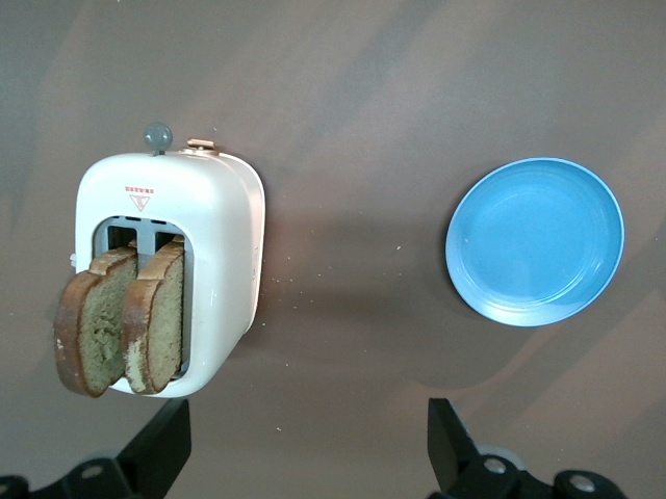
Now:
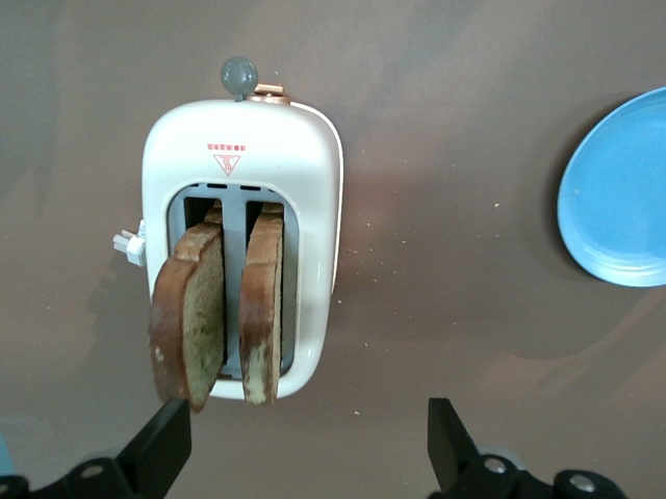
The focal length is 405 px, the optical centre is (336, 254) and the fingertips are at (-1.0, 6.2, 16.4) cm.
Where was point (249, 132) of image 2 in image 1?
[157, 179]
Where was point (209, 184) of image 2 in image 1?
[127, 217]
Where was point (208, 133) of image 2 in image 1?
[126, 178]
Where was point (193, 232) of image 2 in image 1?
[109, 253]
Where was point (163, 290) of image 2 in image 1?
[69, 295]
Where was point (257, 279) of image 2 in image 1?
[140, 290]
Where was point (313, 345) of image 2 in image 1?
[207, 353]
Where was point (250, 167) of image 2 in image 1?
[157, 206]
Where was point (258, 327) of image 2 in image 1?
[135, 327]
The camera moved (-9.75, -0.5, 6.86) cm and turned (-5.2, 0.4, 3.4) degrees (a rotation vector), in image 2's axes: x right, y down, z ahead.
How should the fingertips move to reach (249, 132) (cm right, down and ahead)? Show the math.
In image 1: (157, 179)
Lens distortion: small
Corrected for the turn = (157, 179) rotated by (5.2, -0.4, -3.4) degrees = (145, 151)
Parallax in x = 145 - 249 = -104 px
Pixels from centre = 145 - 336 = -191 px
Depth = (focal length × move right - pixels from centre × move ahead) / parallax = (405 × (-9.75) - (-191) × 6.86) / (-104) = (-3948.75 - (-1310.26)) / (-104) = -2638.49 / (-104) = 25.4 cm
Right of the camera = (x - centre x) × depth / focal length = (249 - 336) × 25.4 / 405 = -5.5 cm
Down from the camera = (y - centre y) × depth / focal length = (132 - 254) × 25.4 / 405 = -7.7 cm
Offset = (right, down, depth) - fingertips = (-5.5, -7.7, 25.4) - (-1.0, 6.2, 16.4) = (-4.5, -13.9, 9.0) cm
If I closed now, would that point be between the fingertips? no
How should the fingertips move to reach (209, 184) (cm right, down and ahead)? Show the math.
In image 1: (127, 217)
Lens distortion: small
Corrected for the turn = (127, 217) rotated by (5.2, -0.4, -3.4) degrees = (118, 192)
Parallax in x = 118 - 209 = -91 px
Pixels from centre = 118 - 336 = -218 px
Depth = (focal length × move right - pixels from centre × move ahead) / parallax = (405 × (-9.75) - (-218) × 6.86) / (-91) = (-3948.75 - (-1495.48)) / (-91) = -2453.27 / (-91) = 27.0 cm
Right of the camera = (x - centre x) × depth / focal length = (209 - 336) × 27.0 / 405 = -8.5 cm
Down from the camera = (y - centre y) × depth / focal length = (184 - 254) × 27.0 / 405 = -4.7 cm
Offset = (right, down, depth) - fingertips = (-8.5, -4.7, 27.0) - (-1.0, 6.2, 16.4) = (-7.5, -10.9, 10.6) cm
If I closed now, would that point be between the fingertips? no
